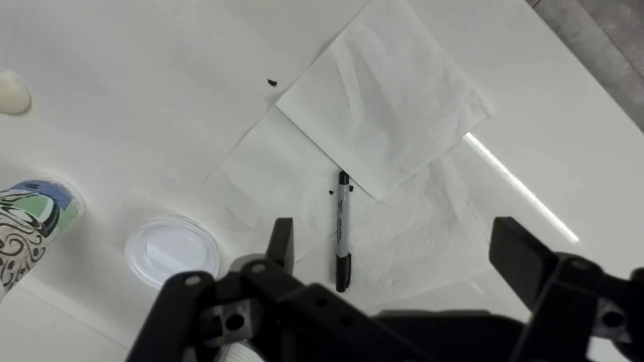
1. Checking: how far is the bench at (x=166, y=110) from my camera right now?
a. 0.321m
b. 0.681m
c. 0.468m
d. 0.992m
a. 0.321m
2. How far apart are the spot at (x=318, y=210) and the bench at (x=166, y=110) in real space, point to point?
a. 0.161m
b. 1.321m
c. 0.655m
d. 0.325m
a. 0.161m
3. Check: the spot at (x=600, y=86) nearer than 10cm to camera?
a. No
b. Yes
a. No
